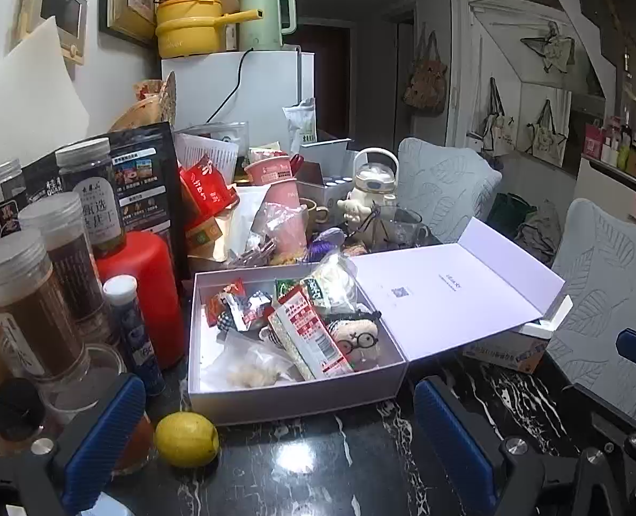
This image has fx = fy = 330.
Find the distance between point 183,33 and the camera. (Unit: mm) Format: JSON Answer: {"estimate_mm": 791}
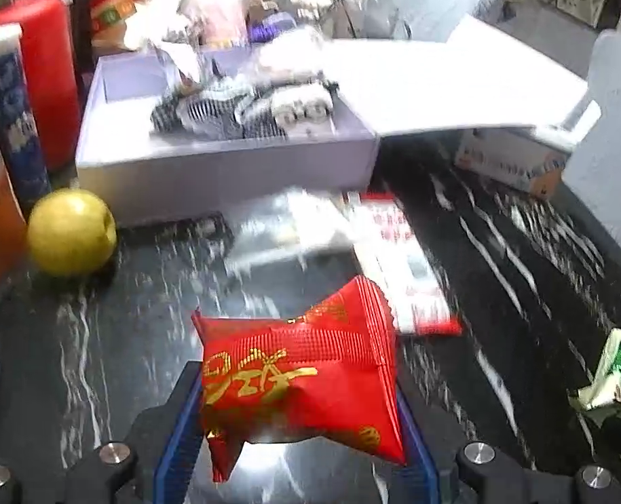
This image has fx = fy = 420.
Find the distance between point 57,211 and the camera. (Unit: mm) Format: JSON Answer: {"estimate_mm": 216}
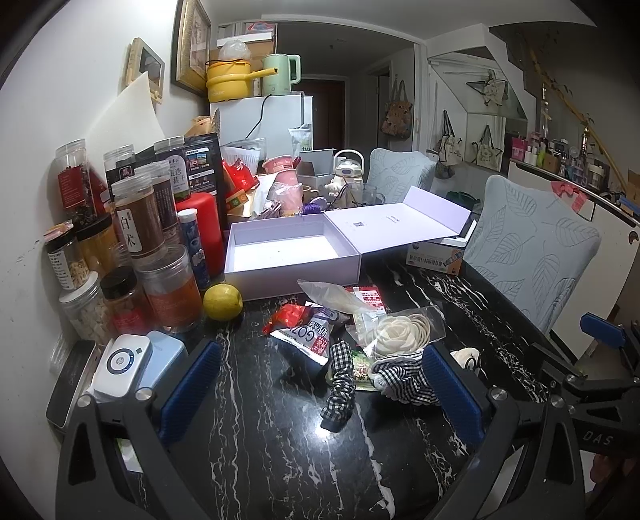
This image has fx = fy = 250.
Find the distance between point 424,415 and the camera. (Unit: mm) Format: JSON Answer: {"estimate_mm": 216}
